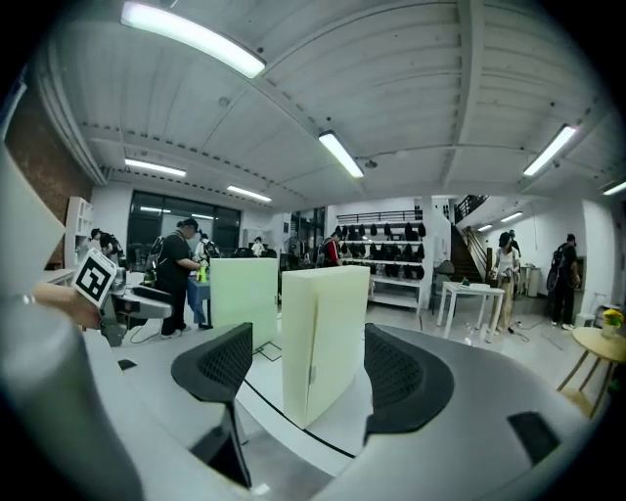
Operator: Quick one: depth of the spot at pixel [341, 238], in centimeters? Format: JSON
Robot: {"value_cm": 347.5}
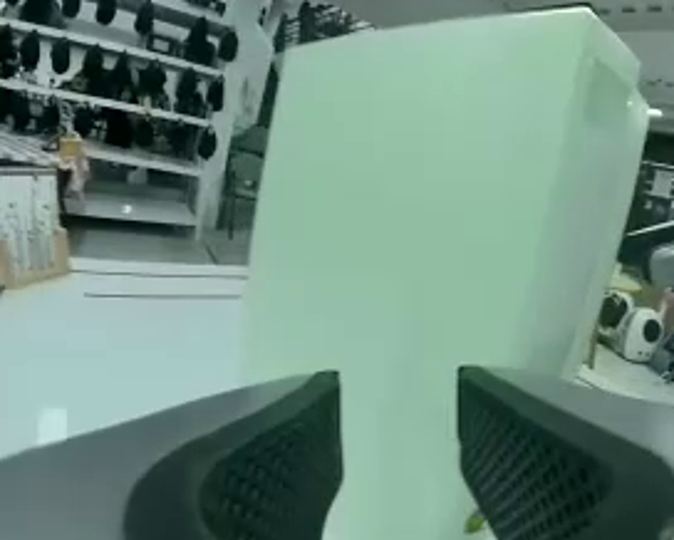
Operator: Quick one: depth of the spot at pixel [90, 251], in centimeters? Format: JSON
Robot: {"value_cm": 241.5}
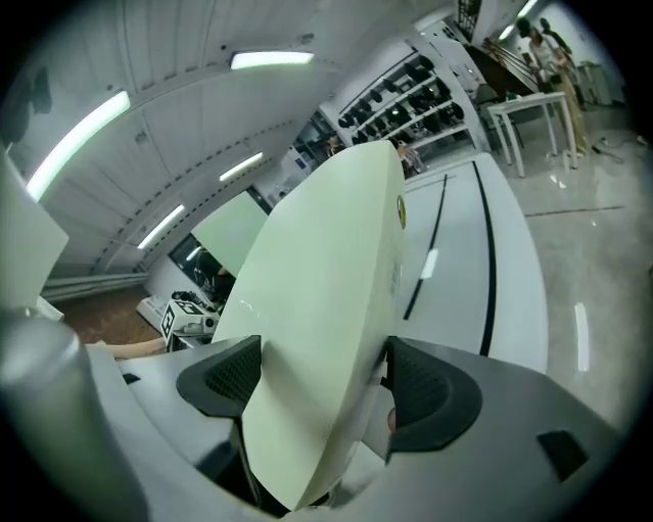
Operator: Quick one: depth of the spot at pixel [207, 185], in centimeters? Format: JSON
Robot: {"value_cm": 303.1}
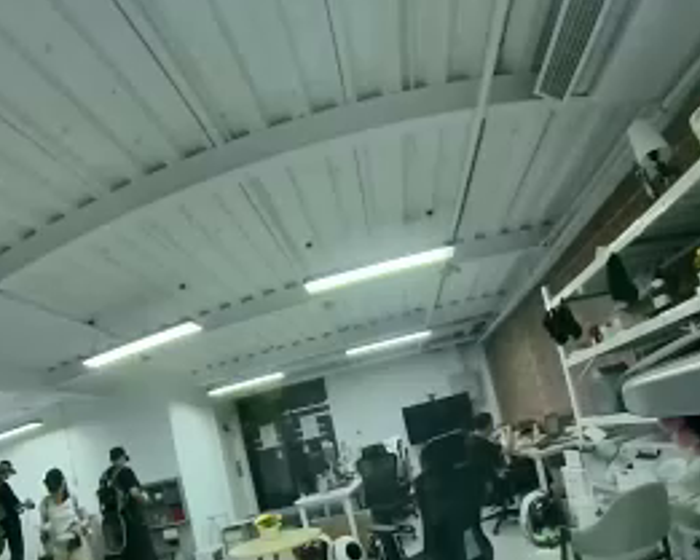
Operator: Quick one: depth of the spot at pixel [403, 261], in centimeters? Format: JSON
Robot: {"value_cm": 325.5}
